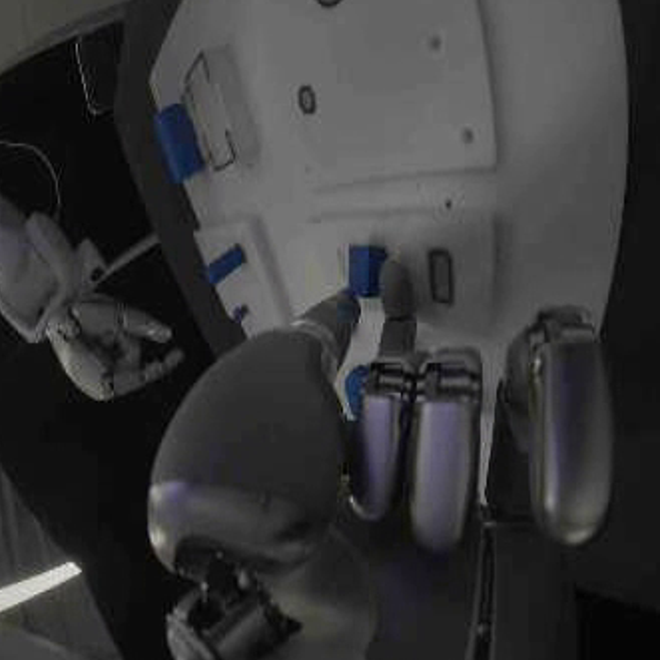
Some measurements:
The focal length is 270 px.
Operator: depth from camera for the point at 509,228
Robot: Looks like 0.097 m.
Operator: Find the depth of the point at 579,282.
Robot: Looks like 0.084 m.
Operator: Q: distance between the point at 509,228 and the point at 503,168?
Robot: It's about 0.021 m.
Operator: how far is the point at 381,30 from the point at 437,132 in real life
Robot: It comes to 0.041 m.
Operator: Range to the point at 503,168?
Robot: Approximately 0.088 m.
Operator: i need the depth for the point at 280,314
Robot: It's about 0.239 m away.
